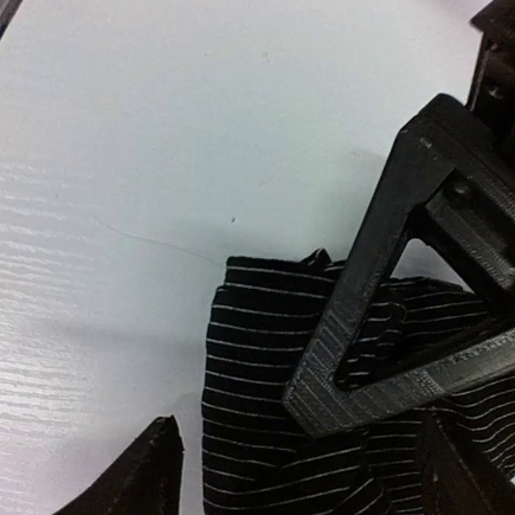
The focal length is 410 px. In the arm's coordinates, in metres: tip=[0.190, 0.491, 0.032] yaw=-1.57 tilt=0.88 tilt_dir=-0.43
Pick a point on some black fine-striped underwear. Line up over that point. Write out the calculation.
Black fine-striped underwear: pixel (262, 385)
Spot straight below the gripper: (263, 426)
Offset right in the image ≈ 0.001 m
Offset up in the image ≈ 0.013 m
Image right, in the arm's axes = (cos(yaw), sin(yaw)) = (cos(-1.57), sin(-1.57)) = (0.001, -1.000)
Image up, in the arm's axes = (-sin(yaw), cos(yaw)) = (1.000, 0.001)
Move = offset right × image right + offset up × image up = 0.001 × (0.001, -1.000) + 0.013 × (1.000, 0.001) = (0.013, -0.001) m
Target = tip + move = (0.190, 0.491) + (0.013, -0.001) = (0.203, 0.490) m
Length of the move = √(0.013² + (-0.001)²) = 0.013 m
Lined up already (within 0.02 m)? 0.013 < 0.02, so yes
